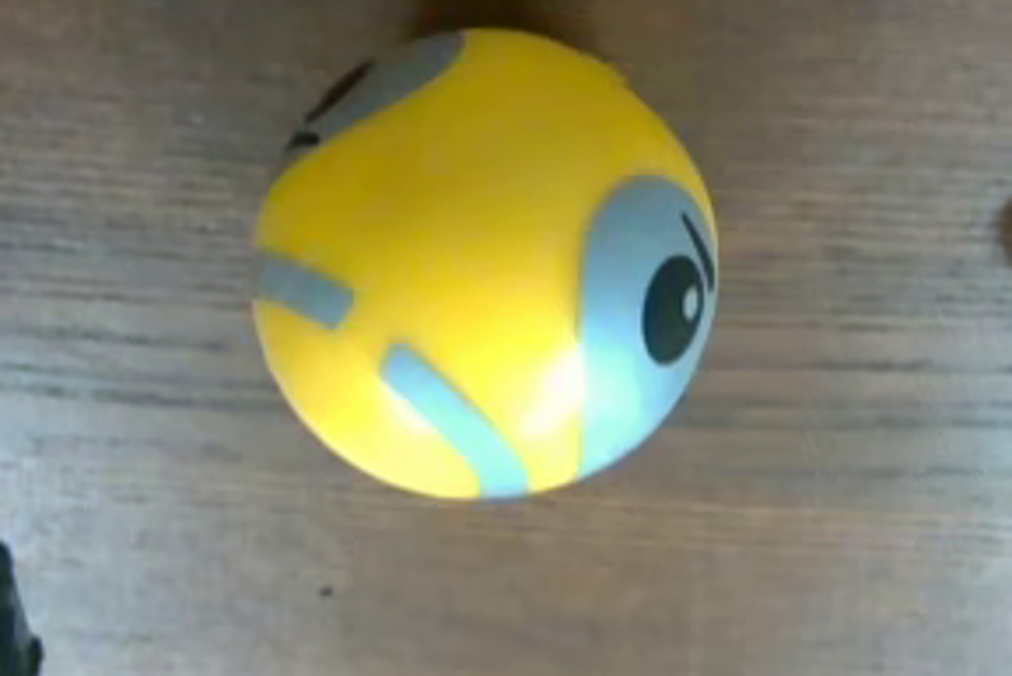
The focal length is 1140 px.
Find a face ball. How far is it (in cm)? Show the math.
Position in the image: (488, 225)
Edges: (486, 33), (486, 495)
Span in the image = 495 - 33 = 462 px
Actual span ~ 5.3 cm
Depth = focal length * actual span / span in the image = 1140 * 5.3 / 462 = 13.1 cm
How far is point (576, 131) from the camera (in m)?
0.12
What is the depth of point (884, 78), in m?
0.17
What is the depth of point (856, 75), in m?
0.17
